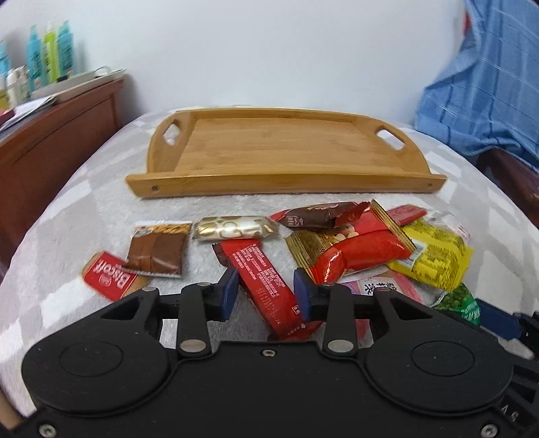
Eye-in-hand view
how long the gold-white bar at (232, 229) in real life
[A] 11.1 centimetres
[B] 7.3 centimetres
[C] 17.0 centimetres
B
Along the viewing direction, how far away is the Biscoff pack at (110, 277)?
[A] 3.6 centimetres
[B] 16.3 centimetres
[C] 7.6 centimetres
B
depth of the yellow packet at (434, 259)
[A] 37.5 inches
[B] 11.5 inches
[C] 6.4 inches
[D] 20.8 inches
C
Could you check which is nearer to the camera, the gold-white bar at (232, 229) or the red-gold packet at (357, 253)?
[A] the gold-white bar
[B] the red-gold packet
B
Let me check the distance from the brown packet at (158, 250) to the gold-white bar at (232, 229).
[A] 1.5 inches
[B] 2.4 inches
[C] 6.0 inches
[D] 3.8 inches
B
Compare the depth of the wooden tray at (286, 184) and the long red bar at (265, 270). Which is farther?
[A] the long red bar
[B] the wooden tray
B
